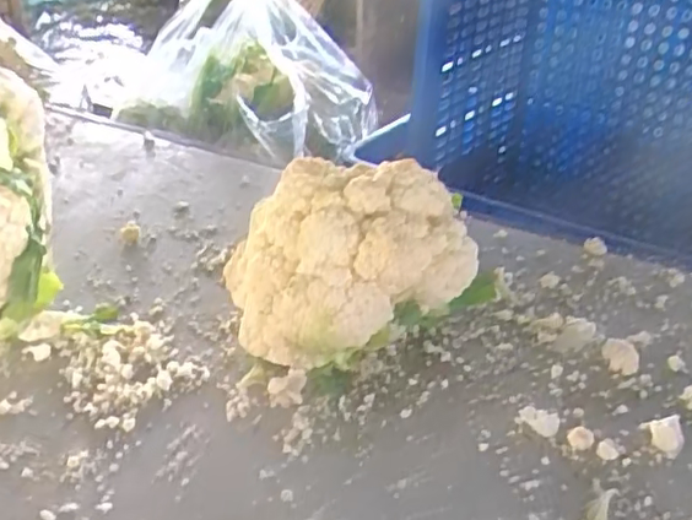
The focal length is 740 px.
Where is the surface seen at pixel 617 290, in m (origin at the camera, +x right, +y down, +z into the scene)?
(0.226, 0.025, 0.616)

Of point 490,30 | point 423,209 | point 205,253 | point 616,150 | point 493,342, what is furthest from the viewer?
point 616,150

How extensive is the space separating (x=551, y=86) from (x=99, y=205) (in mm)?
650

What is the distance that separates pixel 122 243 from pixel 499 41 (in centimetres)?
58.3

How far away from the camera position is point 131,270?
2.126 feet

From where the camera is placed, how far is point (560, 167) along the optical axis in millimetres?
1091

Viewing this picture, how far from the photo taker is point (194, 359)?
0.540 meters

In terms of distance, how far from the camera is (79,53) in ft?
7.175

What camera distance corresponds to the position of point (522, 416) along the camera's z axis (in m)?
0.489

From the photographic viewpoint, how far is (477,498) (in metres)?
0.429

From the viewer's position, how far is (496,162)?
3.511 feet

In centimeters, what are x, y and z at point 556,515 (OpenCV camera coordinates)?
(12.0, 14.5, 42.1)

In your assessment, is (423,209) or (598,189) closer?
(423,209)

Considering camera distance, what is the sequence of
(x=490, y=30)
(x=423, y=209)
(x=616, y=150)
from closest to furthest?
(x=423, y=209)
(x=490, y=30)
(x=616, y=150)

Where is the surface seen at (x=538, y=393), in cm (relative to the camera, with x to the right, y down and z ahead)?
(13.2, 9.1, 50.8)

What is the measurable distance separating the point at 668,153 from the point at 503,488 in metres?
0.729

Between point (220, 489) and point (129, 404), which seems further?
point (129, 404)

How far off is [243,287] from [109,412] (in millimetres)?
123

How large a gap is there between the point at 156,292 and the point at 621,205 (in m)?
0.736

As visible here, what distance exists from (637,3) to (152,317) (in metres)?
0.743

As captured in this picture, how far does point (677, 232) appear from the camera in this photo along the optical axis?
3.424 feet

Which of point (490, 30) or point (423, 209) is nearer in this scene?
point (423, 209)

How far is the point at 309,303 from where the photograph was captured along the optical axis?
46.1cm
